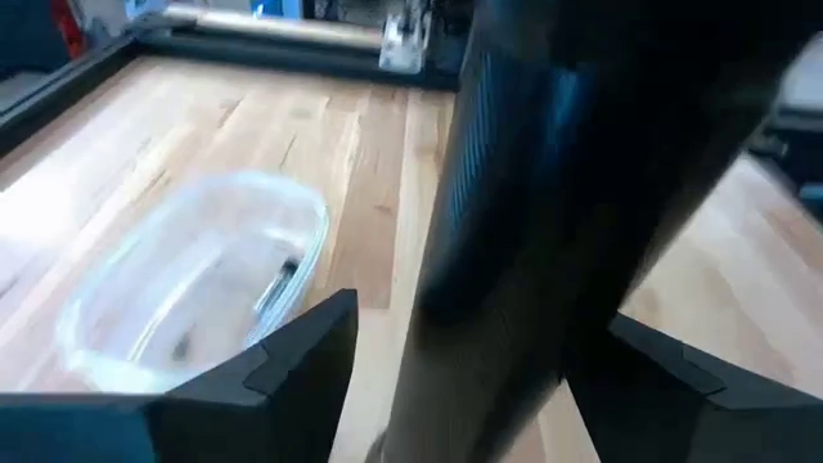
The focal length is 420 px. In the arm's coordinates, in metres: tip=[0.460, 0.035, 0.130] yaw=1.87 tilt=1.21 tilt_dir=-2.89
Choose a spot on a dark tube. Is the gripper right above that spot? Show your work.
Dark tube: at (619, 90)
Going straight down, the gripper lands: below the image
Gap right in the image ≈ 0.006 m
Gap up in the image ≈ -0.023 m, ignoring height (the point only appears above the landing spot because of the viewpoint)
Image right, in the arm's axes = (cos(yaw), sin(yaw)) = (cos(1.87), sin(1.87)) = (-0.295, 0.956)
Image up, in the arm's axes = (-sin(yaw), cos(yaw)) = (-0.956, -0.295)
Move = gap right · image right + gap up · image up = 0.006 · (-0.295, 0.956) + (-0.023) · (-0.956, -0.295) = (0.020, 0.013) m
Goal = tip + move = (0.460, 0.035) + (0.020, 0.013) = (0.480, 0.048) m
Distance to move = √(0.020² + 0.013²) = 0.024 m
Lined up (within 0.02 m)? 0.024 ≥ 0.02, so no
